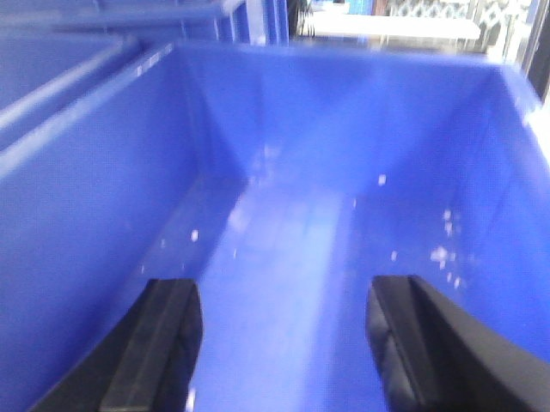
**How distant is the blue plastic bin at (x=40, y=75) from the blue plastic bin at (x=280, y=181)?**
Approximately 317 mm.

